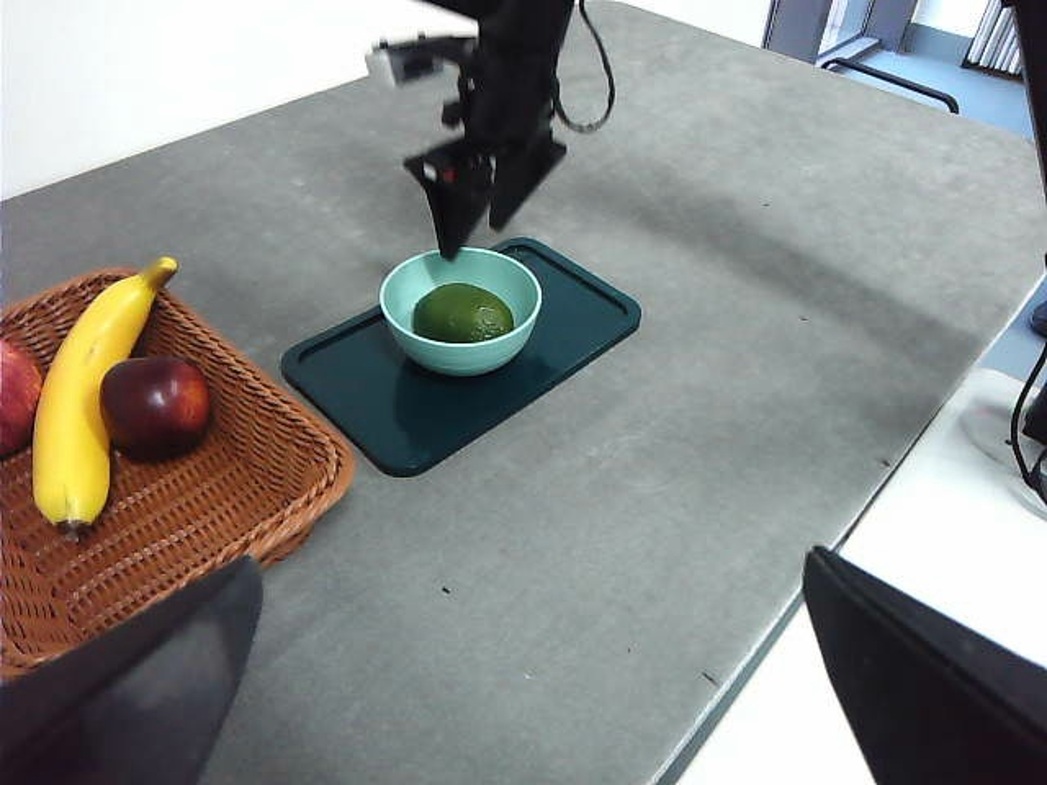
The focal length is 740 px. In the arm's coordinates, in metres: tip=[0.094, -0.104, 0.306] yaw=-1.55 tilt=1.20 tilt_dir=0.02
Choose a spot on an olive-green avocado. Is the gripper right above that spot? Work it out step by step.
Olive-green avocado: at (460, 313)
Going straight down, the gripper lands: below the image
Offset right in the image: about -0.058 m
Offset up in the image: about 0.387 m
Image right, in the arm's axes = (cos(yaw), sin(yaw)) = (cos(-1.55), sin(-1.55)) = (0.021, -1.000)
Image up, in the arm's axes = (-sin(yaw), cos(yaw)) = (1.000, 0.021)
Move = offset right * image right + offset up * image up = -0.058 * (0.021, -1.000) + 0.387 * (1.000, 0.021) = (0.386, 0.066) m
Goal = tip + move = (0.094, -0.104) + (0.386, 0.066) = (0.480, -0.038) m
Length of the move = sqrt(0.386^2 + 0.066^2) = 0.392 m
Lined up (within 0.02 m)? 0.392 >= 0.02, so no
